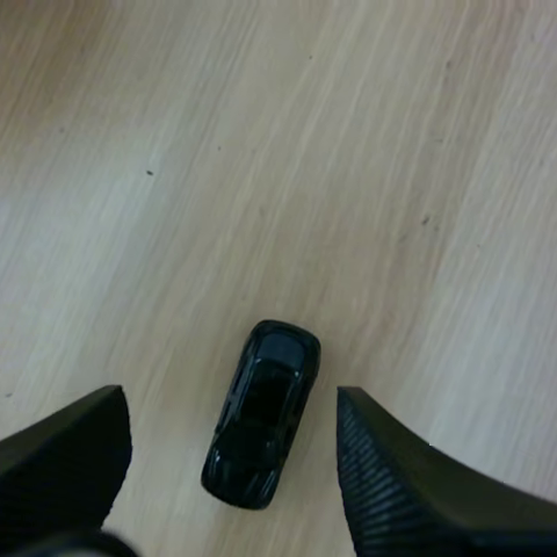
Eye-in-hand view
**Does the car near (263, 413) measure less than 12 millimetres from side to side? Yes or no?**
No

**So how far away from us is the car near (263, 413) in this picture?**
The depth is 154 millimetres.

**Give an estimate of the overall length of the car near (263, 413).**
It comes to about 65 millimetres.

